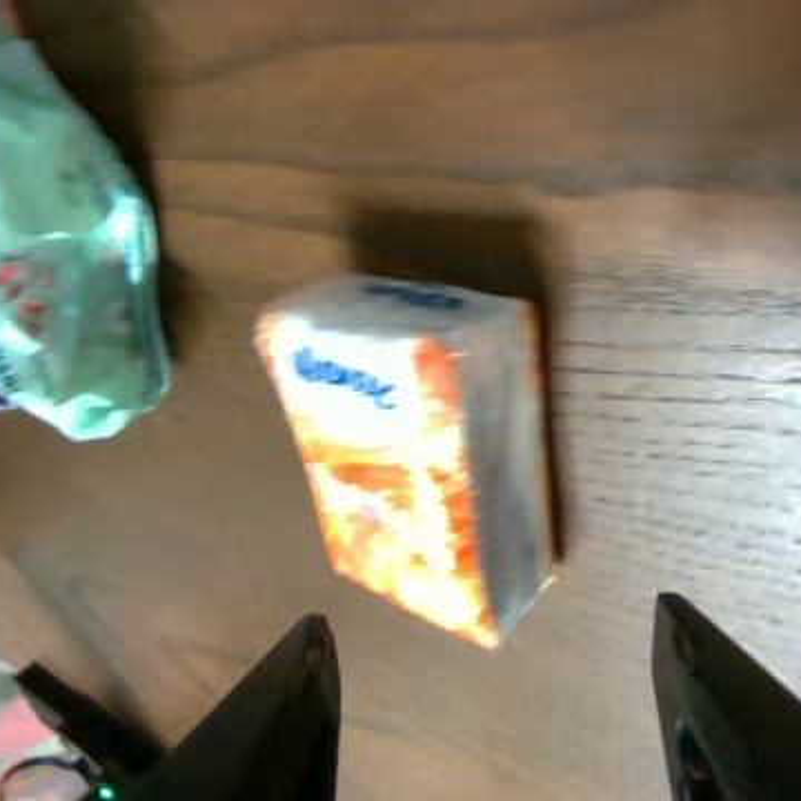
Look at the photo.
How far away from the viewer does the packet near [414, 481] sit?
Answer: Approx. 137 millimeters.
Need the left-right offset of the packet near [414, 481] wrt the fingertips.
Answer: Left by 11 millimeters.
